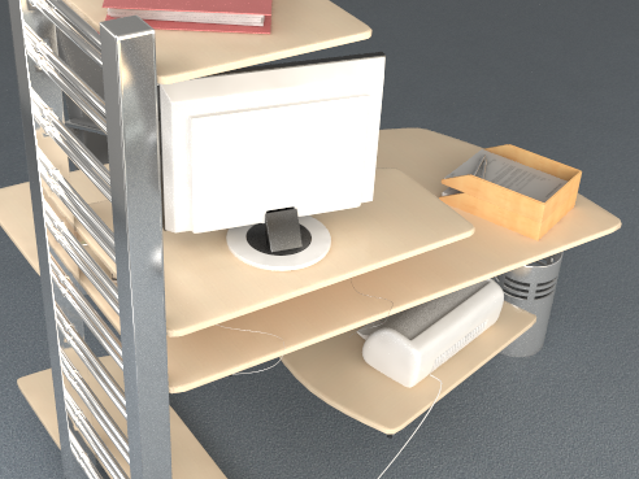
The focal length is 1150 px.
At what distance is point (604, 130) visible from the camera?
204 inches

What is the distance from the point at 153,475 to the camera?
8.55 ft

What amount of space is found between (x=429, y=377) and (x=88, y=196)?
1.07 meters

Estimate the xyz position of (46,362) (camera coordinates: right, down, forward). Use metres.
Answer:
(-0.87, 0.39, 3.66)

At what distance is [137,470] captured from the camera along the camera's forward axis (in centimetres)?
262

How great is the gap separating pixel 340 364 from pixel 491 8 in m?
3.49

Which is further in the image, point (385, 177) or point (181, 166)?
point (385, 177)

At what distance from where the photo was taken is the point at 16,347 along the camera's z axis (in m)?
3.72

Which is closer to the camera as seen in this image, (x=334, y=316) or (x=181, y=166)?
(x=181, y=166)

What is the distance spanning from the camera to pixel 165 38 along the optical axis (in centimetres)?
222

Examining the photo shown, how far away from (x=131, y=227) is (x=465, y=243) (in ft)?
3.63

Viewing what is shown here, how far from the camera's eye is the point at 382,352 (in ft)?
10.6

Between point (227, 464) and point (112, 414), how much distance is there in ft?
1.19

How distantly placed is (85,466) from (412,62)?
3121mm

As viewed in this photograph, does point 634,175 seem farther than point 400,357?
Yes

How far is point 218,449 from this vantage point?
3377 mm

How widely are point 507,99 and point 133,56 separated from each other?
3570mm

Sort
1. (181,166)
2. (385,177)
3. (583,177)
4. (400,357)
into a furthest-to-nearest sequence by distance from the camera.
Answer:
(583,177), (400,357), (385,177), (181,166)

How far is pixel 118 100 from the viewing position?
2072 mm

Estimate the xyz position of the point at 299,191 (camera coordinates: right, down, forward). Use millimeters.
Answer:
(-46, -109, 2663)

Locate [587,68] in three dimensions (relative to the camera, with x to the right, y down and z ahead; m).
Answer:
(1.32, -0.84, 5.71)

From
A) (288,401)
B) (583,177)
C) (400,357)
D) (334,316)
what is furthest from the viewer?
(583,177)

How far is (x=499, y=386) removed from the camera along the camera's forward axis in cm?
368
